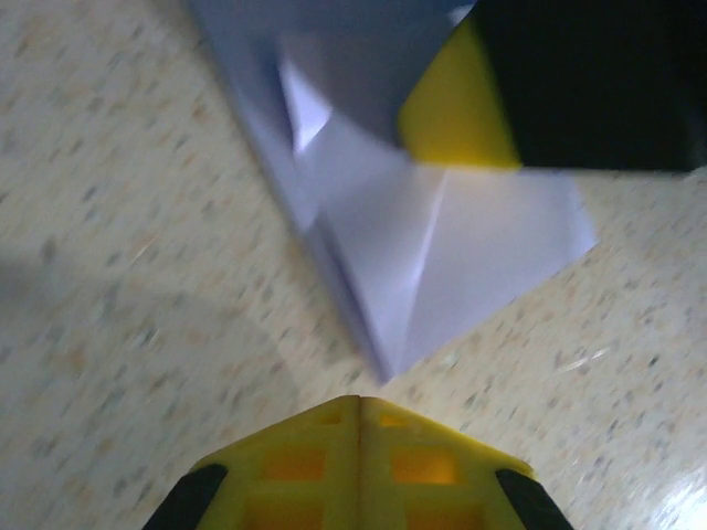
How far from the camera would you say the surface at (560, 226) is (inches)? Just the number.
5.7
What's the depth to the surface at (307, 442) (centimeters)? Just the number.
7.2
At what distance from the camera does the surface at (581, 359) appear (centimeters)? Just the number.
14.3
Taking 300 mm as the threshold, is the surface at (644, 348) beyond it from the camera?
No
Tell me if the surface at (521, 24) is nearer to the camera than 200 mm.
Yes
